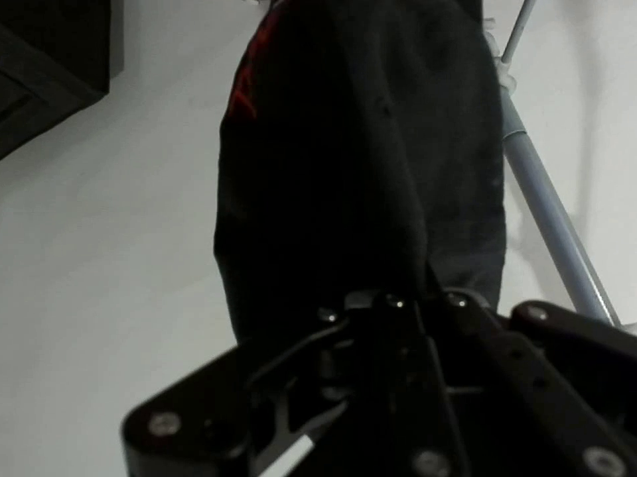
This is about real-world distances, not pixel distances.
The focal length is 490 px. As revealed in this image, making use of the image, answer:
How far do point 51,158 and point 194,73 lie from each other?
0.452 m

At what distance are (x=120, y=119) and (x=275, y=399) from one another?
1.109 meters

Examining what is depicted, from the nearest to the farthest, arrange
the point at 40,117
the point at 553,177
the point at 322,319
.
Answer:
the point at 322,319, the point at 553,177, the point at 40,117

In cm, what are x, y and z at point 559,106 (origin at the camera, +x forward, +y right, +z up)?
(62.5, 30.8, 16.9)

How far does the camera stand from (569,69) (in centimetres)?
63.3

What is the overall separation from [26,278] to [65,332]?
212 millimetres

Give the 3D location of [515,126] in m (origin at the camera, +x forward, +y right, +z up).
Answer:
(0.491, 0.197, 0.112)

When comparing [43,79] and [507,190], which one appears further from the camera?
[43,79]

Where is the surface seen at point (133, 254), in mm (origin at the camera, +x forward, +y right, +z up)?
(933, -357, -30)

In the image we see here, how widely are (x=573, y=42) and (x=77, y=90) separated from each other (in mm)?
830

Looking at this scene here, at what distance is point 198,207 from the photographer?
2.904 ft

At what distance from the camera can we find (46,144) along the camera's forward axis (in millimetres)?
1204

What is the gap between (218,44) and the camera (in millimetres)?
996

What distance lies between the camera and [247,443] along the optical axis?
0.291 feet

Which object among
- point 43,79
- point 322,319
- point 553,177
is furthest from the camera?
point 43,79

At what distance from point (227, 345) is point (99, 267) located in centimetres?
37.7

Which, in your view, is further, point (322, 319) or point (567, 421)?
point (322, 319)

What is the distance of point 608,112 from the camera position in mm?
595

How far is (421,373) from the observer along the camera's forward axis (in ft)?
0.302

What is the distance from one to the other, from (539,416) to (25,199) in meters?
1.336

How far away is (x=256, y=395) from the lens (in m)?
0.097

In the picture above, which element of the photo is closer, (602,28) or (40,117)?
(602,28)

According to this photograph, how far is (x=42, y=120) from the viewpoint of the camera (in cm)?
97.9
